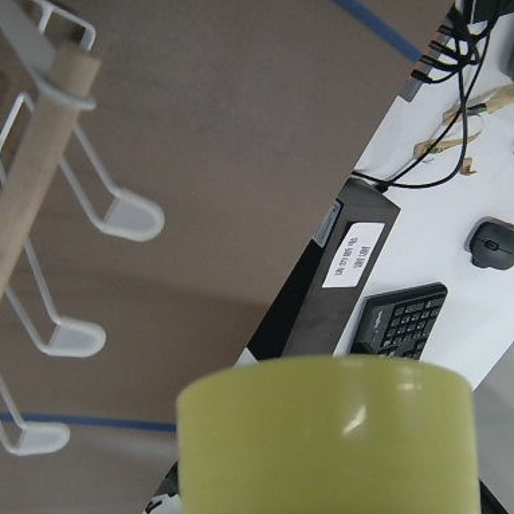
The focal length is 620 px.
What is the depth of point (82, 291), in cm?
46.2
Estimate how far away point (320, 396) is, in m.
0.113
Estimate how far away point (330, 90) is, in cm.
46.6
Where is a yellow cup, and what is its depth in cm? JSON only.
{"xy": [330, 467], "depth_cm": 10.8}
